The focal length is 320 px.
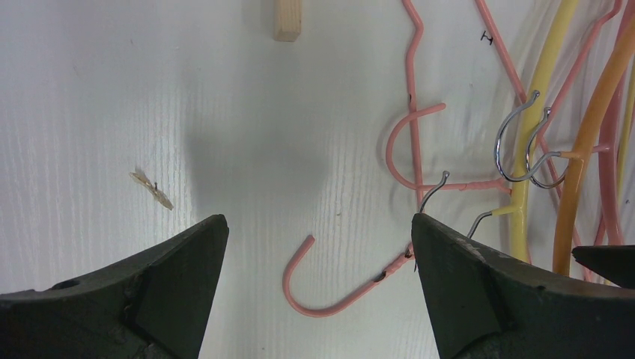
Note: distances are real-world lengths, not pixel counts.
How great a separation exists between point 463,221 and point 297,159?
0.450 feet

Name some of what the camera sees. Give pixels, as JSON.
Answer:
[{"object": "pink hanger", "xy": [352, 301]}]

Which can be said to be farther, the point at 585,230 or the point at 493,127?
the point at 585,230

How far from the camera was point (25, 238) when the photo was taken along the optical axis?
7.09 inches

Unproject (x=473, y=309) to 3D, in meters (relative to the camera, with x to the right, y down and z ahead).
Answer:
(0.042, 0.036, 0.089)

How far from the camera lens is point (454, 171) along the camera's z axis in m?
0.24

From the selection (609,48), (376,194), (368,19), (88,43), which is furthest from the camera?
(609,48)

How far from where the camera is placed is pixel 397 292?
246 mm

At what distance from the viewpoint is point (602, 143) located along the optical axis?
0.26 m

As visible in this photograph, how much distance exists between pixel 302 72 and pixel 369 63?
0.144ft

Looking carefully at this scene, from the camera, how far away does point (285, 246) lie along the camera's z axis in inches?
8.56

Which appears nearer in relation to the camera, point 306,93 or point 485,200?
point 306,93

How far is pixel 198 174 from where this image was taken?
19.5 centimetres

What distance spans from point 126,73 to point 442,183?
21.1cm

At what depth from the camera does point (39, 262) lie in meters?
0.18

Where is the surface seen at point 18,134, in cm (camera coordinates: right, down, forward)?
(-16.1, -2.5, 17.0)

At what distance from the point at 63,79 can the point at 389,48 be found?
187mm

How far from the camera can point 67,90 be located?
171 mm
